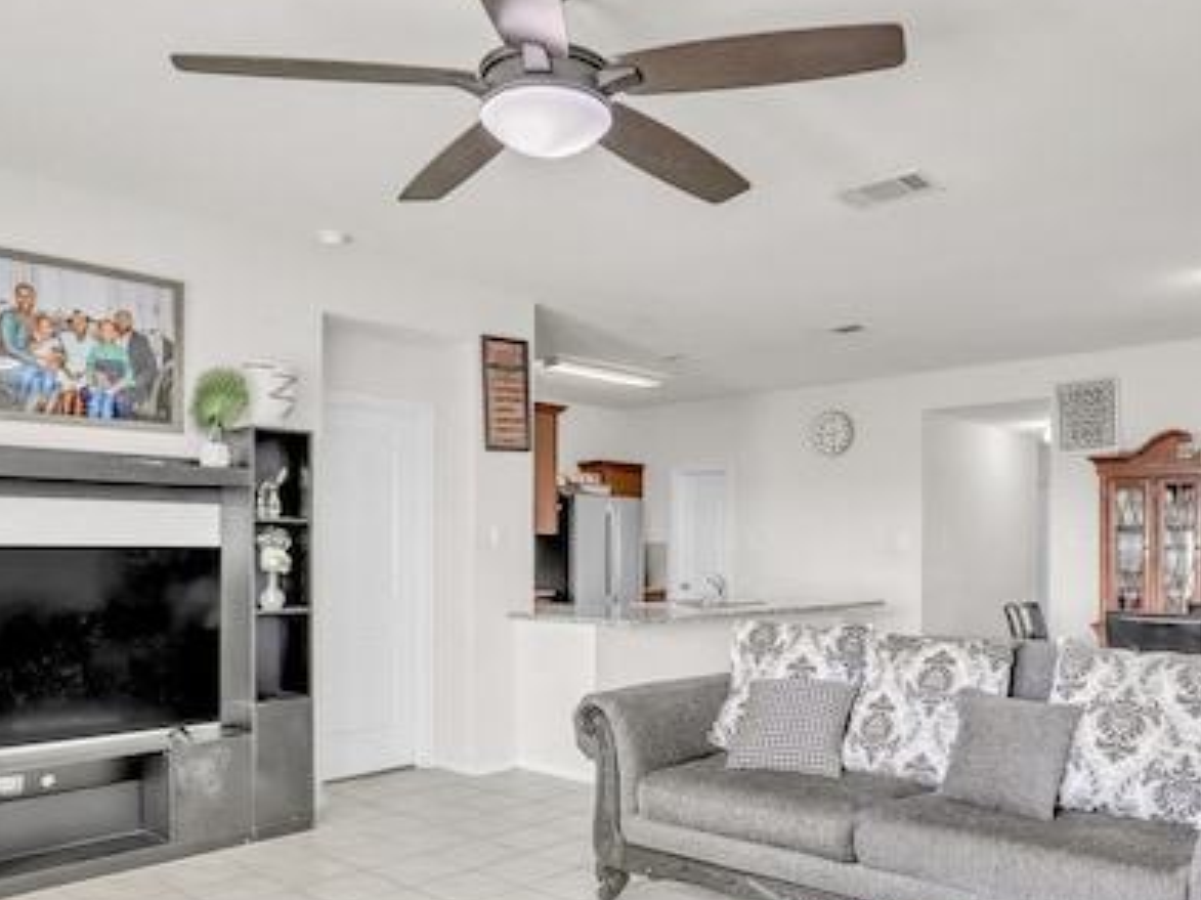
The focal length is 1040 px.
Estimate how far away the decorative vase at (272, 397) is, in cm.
444.9
